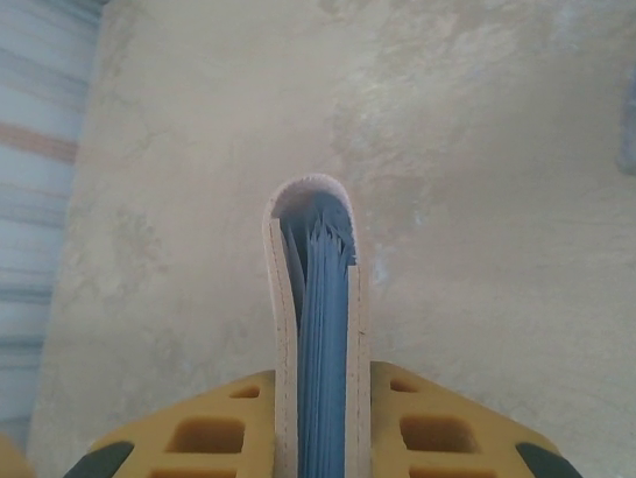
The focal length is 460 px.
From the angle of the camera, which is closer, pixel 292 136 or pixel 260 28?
pixel 292 136

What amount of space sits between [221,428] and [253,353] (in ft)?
1.008

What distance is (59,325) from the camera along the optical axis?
616mm

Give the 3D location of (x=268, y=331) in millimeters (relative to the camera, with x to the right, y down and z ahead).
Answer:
(-39, 73, 364)

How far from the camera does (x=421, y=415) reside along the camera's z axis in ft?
0.237

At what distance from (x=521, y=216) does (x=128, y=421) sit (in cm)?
42.6

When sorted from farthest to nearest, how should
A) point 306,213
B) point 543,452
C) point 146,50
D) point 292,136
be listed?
1. point 146,50
2. point 292,136
3. point 306,213
4. point 543,452

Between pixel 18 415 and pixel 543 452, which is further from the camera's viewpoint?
pixel 18 415

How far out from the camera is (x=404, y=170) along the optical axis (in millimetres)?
306

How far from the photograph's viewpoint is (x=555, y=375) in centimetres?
23.1

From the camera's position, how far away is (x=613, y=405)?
0.214 m

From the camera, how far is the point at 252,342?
37.4cm

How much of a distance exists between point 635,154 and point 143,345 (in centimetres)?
44.8

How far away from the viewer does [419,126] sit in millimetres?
303

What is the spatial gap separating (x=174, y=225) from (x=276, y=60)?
19.6 cm

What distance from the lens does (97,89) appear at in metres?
0.666

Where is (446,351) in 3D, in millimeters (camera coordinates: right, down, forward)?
(75, 65, 269)

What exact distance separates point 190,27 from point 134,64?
0.408ft

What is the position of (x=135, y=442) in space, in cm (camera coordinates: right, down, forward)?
(-2.5, 2.8, 6.4)

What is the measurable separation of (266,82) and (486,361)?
11.81 inches

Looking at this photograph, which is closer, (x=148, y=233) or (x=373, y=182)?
(x=373, y=182)

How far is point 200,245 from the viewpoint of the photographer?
1.440ft

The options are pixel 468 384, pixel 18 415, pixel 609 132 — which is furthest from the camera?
pixel 18 415
